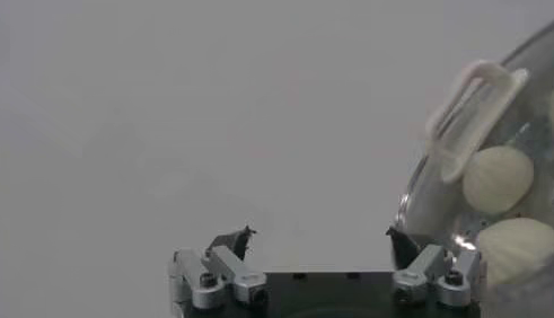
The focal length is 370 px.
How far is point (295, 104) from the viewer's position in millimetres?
586

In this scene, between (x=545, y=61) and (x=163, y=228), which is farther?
(x=163, y=228)

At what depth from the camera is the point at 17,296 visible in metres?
0.552

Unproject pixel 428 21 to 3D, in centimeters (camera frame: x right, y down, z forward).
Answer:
(25.8, -23.3, 61.5)

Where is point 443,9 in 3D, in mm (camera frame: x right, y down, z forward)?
(288, -258, 620)

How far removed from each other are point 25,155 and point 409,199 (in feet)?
1.733

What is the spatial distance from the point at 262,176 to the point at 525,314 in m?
0.408

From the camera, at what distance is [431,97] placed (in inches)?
24.09

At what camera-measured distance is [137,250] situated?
0.564 m

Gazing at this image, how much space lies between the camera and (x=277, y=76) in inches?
23.00

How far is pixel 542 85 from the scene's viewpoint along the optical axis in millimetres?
374

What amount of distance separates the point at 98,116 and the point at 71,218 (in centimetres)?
15.2

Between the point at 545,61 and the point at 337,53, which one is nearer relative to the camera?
the point at 545,61

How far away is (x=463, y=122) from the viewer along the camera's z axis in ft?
1.411

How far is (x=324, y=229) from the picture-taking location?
0.588m

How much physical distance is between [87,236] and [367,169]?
43.4 centimetres

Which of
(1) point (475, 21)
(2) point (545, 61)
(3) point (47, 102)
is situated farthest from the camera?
(1) point (475, 21)

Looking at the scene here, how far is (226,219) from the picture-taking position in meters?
0.575

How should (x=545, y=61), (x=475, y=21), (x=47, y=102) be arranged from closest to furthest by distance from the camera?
(x=545, y=61) < (x=47, y=102) < (x=475, y=21)

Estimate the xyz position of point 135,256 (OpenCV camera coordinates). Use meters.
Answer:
(-0.208, 0.144, 0.564)

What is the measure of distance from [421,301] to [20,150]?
58.5 cm

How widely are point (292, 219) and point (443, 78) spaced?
349 millimetres

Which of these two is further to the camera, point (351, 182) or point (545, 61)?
point (351, 182)
